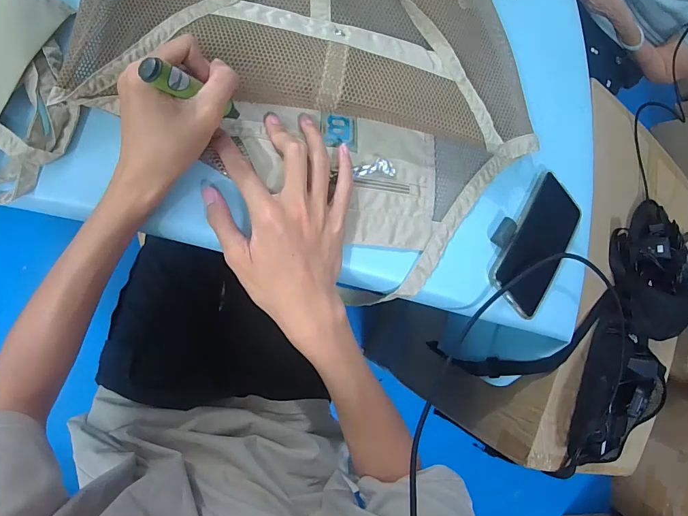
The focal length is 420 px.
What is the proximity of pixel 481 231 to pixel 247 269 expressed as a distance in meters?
0.251

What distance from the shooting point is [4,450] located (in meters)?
0.215

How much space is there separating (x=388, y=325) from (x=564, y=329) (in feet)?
1.869

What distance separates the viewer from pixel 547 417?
51.6 centimetres

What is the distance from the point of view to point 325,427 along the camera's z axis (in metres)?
0.528

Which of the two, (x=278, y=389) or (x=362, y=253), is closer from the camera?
(x=362, y=253)

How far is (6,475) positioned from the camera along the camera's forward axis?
0.649ft

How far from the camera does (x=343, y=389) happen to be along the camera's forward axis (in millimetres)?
364

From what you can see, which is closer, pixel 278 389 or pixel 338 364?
pixel 338 364

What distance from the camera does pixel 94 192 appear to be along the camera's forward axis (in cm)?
32.5

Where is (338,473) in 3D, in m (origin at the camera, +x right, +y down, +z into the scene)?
(0.006, 0.284, 0.508)

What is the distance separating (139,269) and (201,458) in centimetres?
26.7

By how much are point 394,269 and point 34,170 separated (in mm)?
346

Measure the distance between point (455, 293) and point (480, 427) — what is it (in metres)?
0.327

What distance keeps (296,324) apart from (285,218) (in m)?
0.088

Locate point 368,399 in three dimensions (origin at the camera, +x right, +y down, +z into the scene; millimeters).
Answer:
(27, 131, 381)

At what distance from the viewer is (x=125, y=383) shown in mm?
446

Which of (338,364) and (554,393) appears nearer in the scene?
(338,364)

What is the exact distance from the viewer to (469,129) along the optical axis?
0.391m

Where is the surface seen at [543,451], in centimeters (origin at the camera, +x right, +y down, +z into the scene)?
(31.2, 25.8, 51.6)

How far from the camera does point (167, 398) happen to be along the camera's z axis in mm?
458
